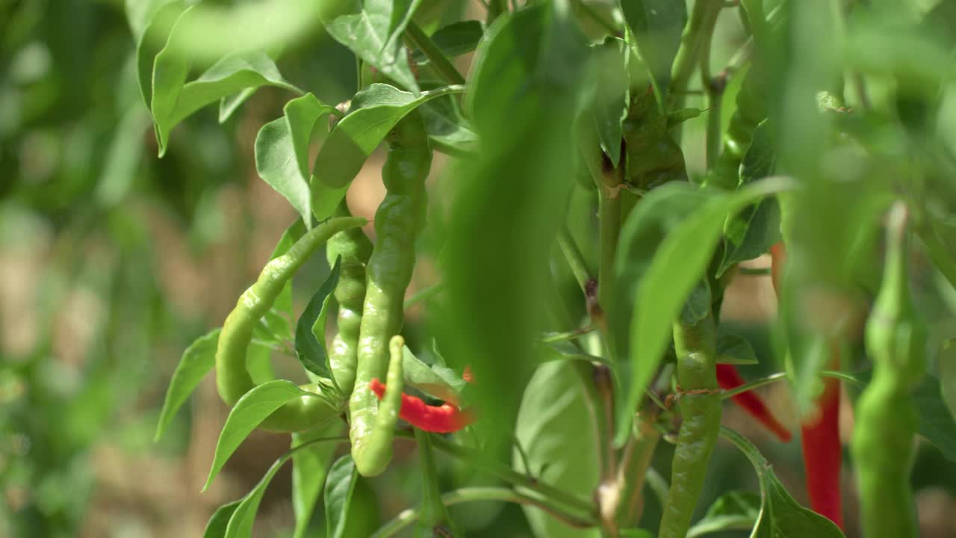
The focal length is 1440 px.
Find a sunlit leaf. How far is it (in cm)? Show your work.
Location: (361, 140)
Edges: (313, 211), (447, 86)
Size in the image = sqrt((447 - 313)^2 + (211 - 86)^2) = 183 px
Actual size: about 6.4 cm
Distance = focal length * actual size / size in the image = 1440 * 6.4 / 183 = 50.4 cm
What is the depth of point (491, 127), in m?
0.38
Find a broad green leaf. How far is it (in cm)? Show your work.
Location: (677, 283)
Edges: (615, 440), (763, 180)
Size in the image = sqrt((763 - 615)^2 + (440 - 180)^2) = 299 px
Actual size: about 7.8 cm
Distance = focal length * actual size / size in the image = 1440 * 7.8 / 299 = 37.6 cm
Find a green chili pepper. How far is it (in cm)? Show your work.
Location: (389, 276)
Edges: (358, 468), (415, 115)
Size in the image = sqrt((415 - 358)^2 + (468 - 115)^2) = 358 px
Actual size: about 13.0 cm
Distance = focal length * actual size / size in the image = 1440 * 13.0 / 358 = 52.3 cm
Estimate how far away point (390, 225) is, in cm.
52.8
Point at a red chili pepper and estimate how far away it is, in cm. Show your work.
Location: (818, 431)
Edges: (782, 243), (839, 527)
Size in the image = sqrt((839 - 782)^2 + (527 - 243)^2) = 290 px
Actual size: about 12.3 cm
Distance = focal length * actual size / size in the image = 1440 * 12.3 / 290 = 61.1 cm
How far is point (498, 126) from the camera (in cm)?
37.7
